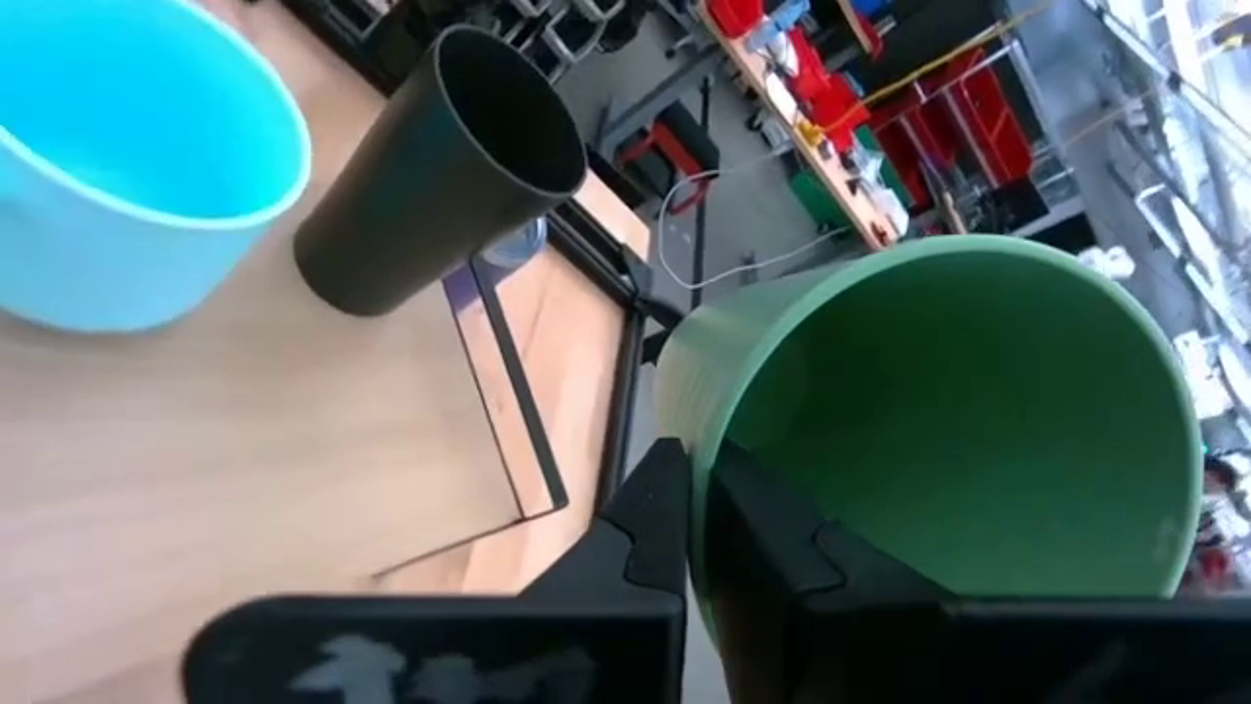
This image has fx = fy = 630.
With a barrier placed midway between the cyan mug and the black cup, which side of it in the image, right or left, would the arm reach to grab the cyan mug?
left

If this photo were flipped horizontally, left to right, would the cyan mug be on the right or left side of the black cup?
right

